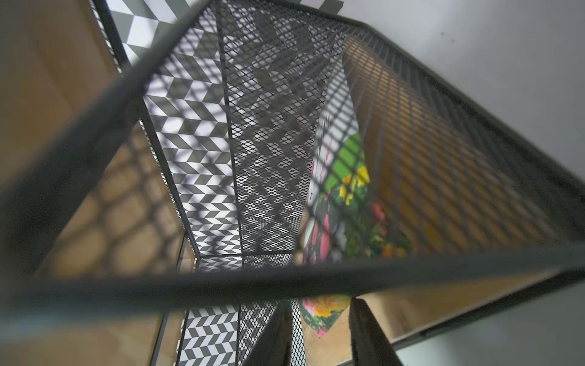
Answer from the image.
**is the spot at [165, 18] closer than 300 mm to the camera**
Yes

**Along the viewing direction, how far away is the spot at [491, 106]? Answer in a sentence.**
It's about 68 mm away.

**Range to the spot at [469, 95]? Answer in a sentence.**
That's 74 mm.

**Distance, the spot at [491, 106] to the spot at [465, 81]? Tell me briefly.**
approx 14 mm

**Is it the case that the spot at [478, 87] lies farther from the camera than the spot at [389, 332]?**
No

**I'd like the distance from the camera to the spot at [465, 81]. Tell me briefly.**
75 mm from the camera.

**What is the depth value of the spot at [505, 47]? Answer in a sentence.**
I'd say 63 mm.

